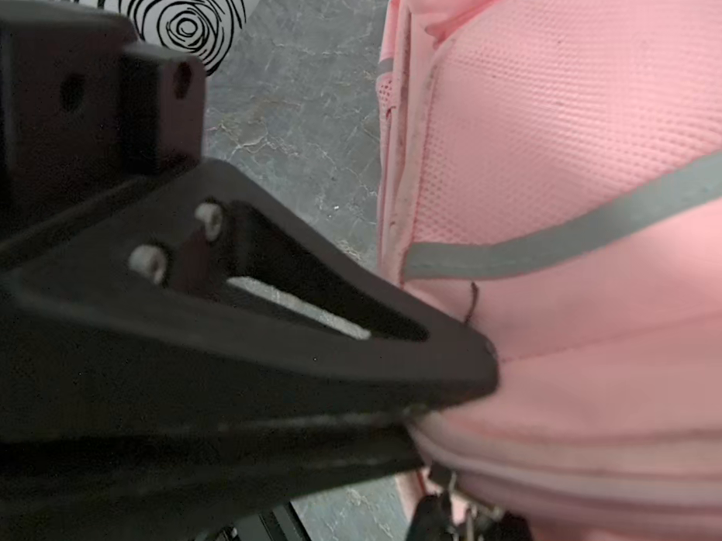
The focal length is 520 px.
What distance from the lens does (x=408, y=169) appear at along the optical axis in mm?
141

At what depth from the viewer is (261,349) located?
0.082 metres

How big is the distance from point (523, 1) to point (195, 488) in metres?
0.124

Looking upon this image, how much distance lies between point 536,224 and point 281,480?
0.215 ft

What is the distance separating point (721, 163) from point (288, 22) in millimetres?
492

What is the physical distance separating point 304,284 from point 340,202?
0.281 m

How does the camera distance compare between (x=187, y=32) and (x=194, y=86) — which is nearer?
(x=194, y=86)

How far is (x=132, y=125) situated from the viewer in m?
0.112

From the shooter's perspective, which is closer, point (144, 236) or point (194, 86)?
point (144, 236)

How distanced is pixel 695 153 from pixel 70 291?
97mm

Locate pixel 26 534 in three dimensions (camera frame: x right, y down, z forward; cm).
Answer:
(-4.5, 3.4, 8.7)

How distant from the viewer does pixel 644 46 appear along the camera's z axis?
0.097 meters

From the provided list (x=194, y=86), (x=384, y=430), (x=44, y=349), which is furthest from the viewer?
(x=194, y=86)

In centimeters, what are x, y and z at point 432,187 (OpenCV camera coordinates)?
(1.9, -2.0, 13.2)

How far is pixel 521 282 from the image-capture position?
104 mm

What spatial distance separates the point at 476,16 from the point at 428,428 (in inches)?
4.51

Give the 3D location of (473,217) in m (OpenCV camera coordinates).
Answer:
(0.027, -0.012, 0.120)

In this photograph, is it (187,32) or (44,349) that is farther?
(187,32)

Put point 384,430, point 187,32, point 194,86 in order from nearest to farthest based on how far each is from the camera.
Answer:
point 384,430 → point 194,86 → point 187,32

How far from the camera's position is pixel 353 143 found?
39.9cm

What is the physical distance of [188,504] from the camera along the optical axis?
0.090 m

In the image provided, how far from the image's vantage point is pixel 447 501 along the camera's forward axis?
90mm

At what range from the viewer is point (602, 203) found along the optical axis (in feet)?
0.307
